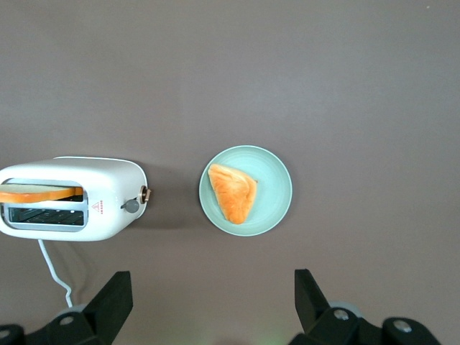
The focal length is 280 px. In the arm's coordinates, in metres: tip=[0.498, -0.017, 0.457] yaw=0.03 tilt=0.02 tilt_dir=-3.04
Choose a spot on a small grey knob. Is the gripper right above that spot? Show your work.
Small grey knob: pixel (131, 205)
Spot straight below the gripper: (234, 171)
Gap right in the picture ≈ -0.179 m
Gap up in the picture ≈ -0.044 m
Picture right, in the arm's axes = (cos(yaw), sin(yaw)) = (cos(0.03), sin(0.03)) = (1.000, 0.030)
Picture up, in the arm's axes = (-sin(yaw), cos(yaw)) = (-0.030, 1.000)
Move = gap right · picture right + gap up · picture up = -0.179 · (1.000, 0.030) + (-0.044) · (-0.030, 1.000) = (-0.178, -0.049) m
New position = tip + move = (0.498, -0.017) + (-0.178, -0.049) = (0.320, -0.066) m
Length of the move = √((-0.178)² + (-0.049)²) = 0.185 m
Lined up (within 0.02 m)? 0.185 ≥ 0.02, so no
